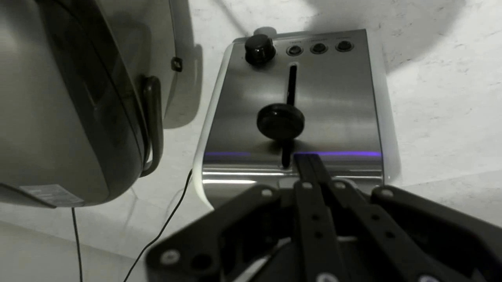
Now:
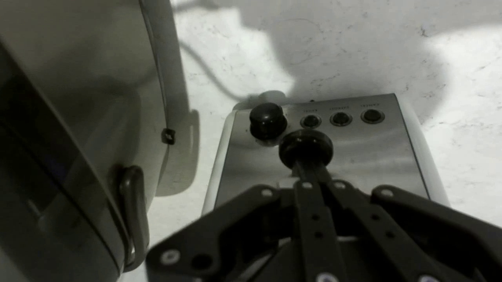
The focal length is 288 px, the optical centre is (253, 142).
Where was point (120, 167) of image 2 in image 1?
[143, 77]
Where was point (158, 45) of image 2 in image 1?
out of view
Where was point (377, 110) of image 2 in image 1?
[349, 41]
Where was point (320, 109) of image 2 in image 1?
[303, 41]
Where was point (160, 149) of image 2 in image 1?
[170, 75]
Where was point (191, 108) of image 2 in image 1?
[195, 42]
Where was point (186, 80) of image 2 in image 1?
[192, 15]
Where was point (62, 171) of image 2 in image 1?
[109, 66]
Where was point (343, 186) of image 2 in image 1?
on the gripper
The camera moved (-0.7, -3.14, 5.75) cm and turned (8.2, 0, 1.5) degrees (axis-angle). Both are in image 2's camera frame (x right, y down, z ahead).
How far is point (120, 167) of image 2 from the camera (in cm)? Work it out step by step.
Match in image 1: (143, 77)
Lens distortion: small
Without the rotation = (143, 77) rotated by (-8.2, 0, -1.5) degrees = (144, 122)
Parallax in y = 122 − 167 = -45 px
Pixels from centre = 122 − 142 = -20 px
Depth = (focal length × move down − pixels from centre × move ahead) / parallax = (288 × (-3.14) − (-20) × 5.75) / (-45) = (-904.32 − (-115)) / (-45) = -789.32 / (-45) = 17.5 cm
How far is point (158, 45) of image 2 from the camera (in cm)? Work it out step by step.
Match in image 1: out of view, so can't triangulate
Depth ≈ 24.1 cm
